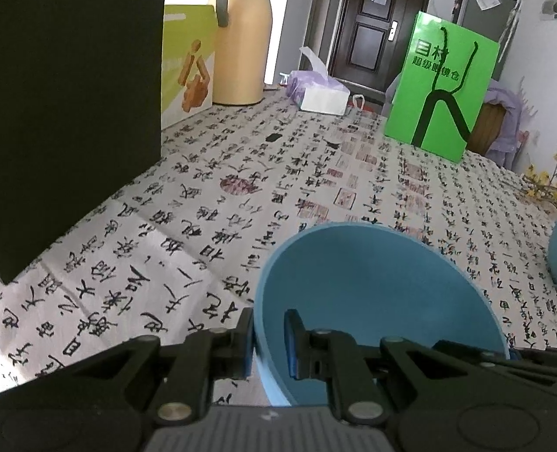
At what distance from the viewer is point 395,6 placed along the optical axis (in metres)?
3.90

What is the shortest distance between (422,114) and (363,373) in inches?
26.30

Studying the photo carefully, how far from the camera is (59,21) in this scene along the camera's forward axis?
186 mm

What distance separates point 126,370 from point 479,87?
0.72 meters

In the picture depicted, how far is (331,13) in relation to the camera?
3.95 meters

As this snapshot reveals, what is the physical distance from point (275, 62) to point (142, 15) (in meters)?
2.88

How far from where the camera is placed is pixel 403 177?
513 millimetres

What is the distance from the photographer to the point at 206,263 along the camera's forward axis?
0.966 ft

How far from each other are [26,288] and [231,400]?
0.20 meters

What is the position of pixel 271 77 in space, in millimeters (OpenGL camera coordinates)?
(-64, 1428, -2917)

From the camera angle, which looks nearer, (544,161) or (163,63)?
(163,63)

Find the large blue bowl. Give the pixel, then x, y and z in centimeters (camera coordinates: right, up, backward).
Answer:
(371, 290), at (6.6, -4.6, -22.3)

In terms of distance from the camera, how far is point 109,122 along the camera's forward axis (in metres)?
0.30

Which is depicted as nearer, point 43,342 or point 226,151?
point 43,342

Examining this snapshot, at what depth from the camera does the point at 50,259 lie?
25.6 centimetres

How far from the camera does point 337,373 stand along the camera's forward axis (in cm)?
7.3

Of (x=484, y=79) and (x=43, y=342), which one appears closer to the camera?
(x=43, y=342)

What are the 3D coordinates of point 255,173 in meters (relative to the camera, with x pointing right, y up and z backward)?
(-0.030, 0.071, -0.435)
